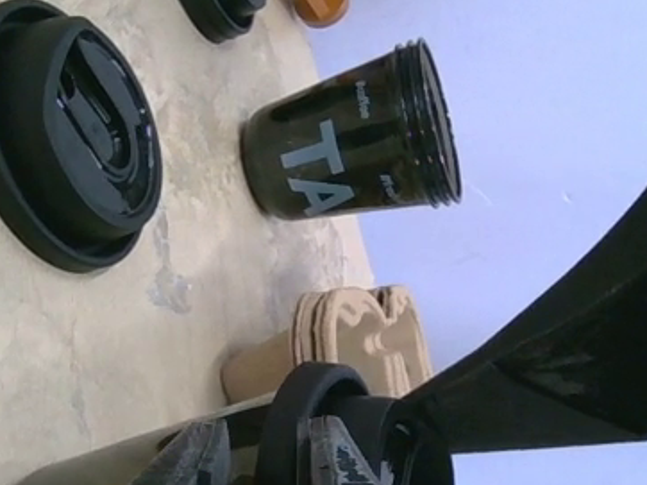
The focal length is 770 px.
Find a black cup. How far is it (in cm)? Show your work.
Position in the image: (345, 145)
Edge pixels: (330, 79), (363, 211)
Size in the image = sqrt((363 - 330)^2 + (211 - 79)^2) = 136 px
Real size: about 7.0 cm
Distance = focal length * real size / size in the image = 770 * 7.0 / 136 = 39.6 cm
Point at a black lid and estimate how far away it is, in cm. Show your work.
Position in the image: (56, 119)
Edge pixels: (9, 1), (110, 263)
Size in the image = sqrt((110 - 9)^2 + (263 - 1)^2) = 281 px
Real size: about 8.7 cm
Distance = focal length * real size / size in the image = 770 * 8.7 / 281 = 23.8 cm
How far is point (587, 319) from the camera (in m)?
0.16
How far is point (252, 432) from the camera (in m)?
0.16
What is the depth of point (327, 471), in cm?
11.4
